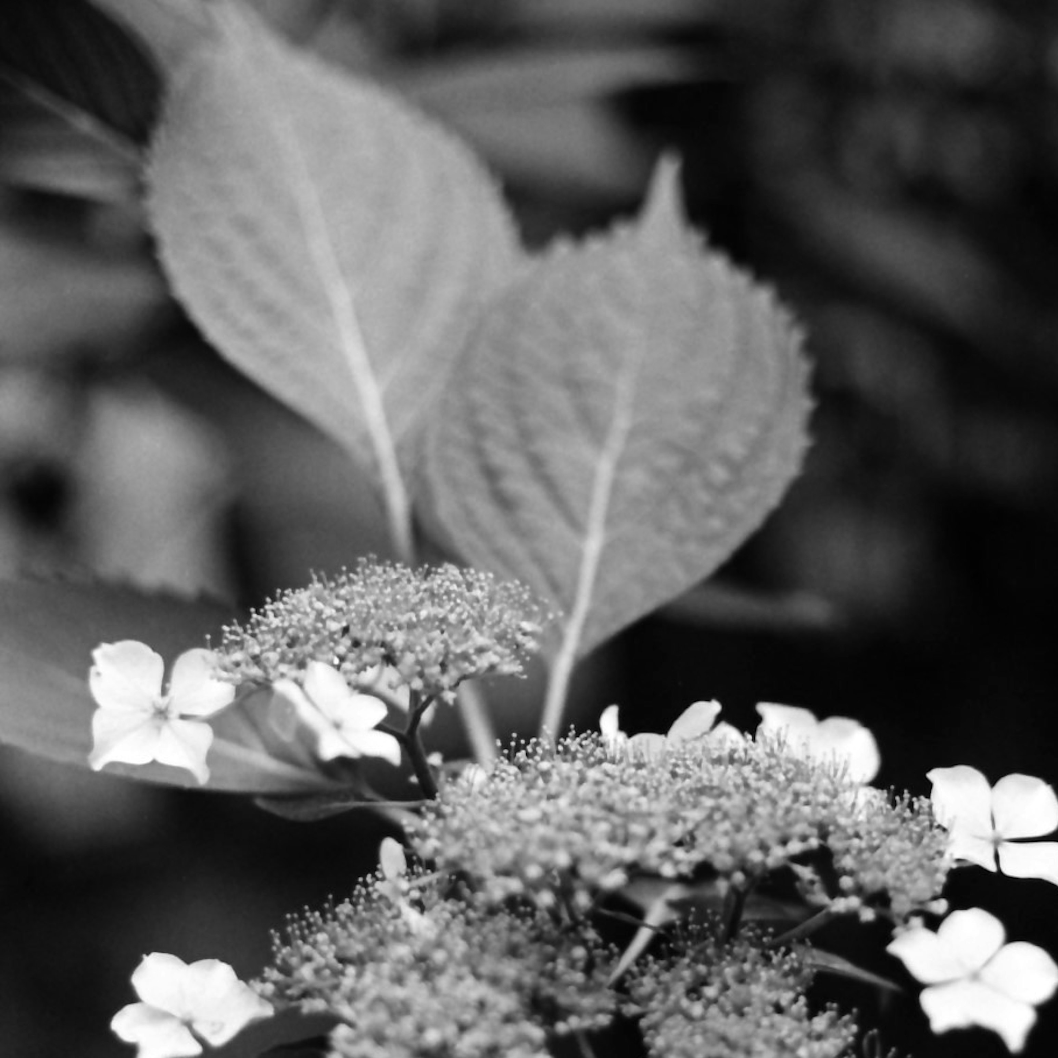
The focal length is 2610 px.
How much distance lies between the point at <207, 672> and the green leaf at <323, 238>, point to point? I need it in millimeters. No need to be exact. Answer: Looks like 146 mm.
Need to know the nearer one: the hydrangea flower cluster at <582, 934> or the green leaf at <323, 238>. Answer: The hydrangea flower cluster sits closer.
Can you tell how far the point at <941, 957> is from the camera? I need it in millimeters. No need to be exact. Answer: Approximately 348 mm.
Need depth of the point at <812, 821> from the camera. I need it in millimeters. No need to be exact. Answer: I'd estimate 358 mm.
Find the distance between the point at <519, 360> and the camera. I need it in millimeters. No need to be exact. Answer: Depth: 470 mm.
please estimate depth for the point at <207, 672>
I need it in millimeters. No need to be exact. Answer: It's 372 mm away.
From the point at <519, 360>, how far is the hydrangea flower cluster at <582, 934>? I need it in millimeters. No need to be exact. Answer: My estimate is 152 mm.
